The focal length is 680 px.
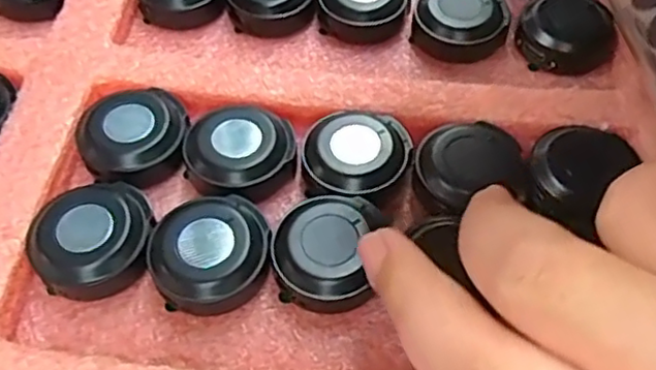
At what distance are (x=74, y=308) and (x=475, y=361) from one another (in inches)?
4.27

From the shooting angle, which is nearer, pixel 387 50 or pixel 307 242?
pixel 307 242

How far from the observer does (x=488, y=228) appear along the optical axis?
0.125m

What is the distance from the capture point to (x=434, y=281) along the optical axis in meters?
0.133

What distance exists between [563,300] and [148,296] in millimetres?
109

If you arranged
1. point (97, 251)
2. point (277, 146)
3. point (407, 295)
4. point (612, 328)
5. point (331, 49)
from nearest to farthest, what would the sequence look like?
point (612, 328), point (407, 295), point (97, 251), point (277, 146), point (331, 49)

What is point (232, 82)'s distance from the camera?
20.2 cm

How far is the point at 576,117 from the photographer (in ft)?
0.634

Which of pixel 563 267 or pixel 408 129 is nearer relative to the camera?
pixel 563 267

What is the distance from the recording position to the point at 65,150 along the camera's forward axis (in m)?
0.191

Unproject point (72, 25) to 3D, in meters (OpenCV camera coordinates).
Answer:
(-0.080, -0.050, 0.217)

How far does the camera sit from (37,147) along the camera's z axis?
7.44 inches

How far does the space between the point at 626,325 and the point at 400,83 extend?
0.116 metres

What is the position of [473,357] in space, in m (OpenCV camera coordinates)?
(0.025, 0.029, 0.113)

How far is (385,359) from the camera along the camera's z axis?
6.49 inches

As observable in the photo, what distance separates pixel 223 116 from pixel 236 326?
6.1 centimetres

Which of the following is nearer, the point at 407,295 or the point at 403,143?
the point at 407,295

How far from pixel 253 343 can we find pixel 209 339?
0.011 meters

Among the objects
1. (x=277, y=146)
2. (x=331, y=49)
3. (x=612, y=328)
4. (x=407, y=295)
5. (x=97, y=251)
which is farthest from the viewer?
(x=331, y=49)

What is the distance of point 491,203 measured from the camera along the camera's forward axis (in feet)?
0.440

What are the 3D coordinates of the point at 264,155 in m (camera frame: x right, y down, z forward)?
(-0.017, -0.008, 0.187)

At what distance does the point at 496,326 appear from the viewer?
0.379 feet

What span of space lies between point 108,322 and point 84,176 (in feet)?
0.155
